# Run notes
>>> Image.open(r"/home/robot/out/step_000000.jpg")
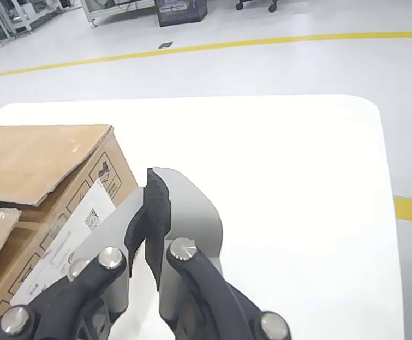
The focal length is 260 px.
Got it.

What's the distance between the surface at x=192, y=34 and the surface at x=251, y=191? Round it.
245 cm
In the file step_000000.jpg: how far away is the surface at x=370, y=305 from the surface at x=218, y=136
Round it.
31 cm
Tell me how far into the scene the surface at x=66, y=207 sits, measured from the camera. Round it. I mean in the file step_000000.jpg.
21 cm
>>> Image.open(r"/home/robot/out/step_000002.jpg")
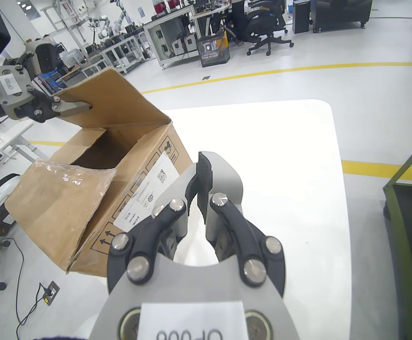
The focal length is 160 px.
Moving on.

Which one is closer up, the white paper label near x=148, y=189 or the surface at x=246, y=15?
The white paper label near x=148, y=189
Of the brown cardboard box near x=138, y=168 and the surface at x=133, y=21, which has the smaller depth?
The brown cardboard box near x=138, y=168
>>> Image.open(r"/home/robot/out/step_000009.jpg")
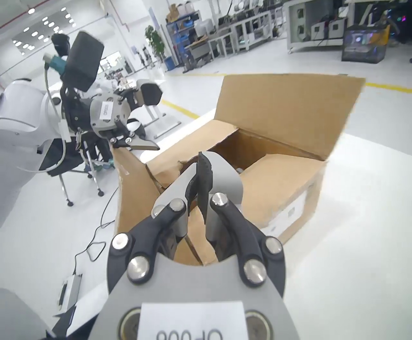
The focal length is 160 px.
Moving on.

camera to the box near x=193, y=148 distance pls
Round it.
36 cm
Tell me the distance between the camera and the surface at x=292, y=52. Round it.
285 cm
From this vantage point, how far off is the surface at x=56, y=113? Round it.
23 cm
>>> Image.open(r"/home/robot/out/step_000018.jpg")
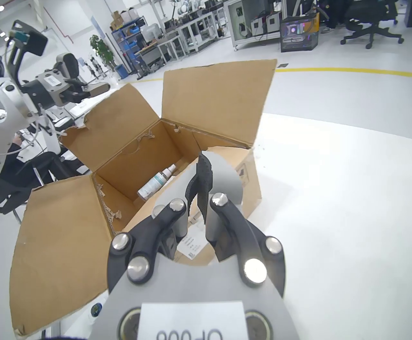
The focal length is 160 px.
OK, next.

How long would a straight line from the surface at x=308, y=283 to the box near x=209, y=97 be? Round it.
36 cm
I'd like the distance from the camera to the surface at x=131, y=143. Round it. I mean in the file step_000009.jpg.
25 cm
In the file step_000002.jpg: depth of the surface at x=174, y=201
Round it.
9 cm
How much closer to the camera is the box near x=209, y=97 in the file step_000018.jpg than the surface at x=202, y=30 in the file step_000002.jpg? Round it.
233 cm
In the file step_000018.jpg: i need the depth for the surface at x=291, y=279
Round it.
24 cm
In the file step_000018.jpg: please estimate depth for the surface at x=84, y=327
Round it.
53 cm
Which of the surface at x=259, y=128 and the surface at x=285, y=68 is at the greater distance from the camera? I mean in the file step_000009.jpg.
The surface at x=285, y=68
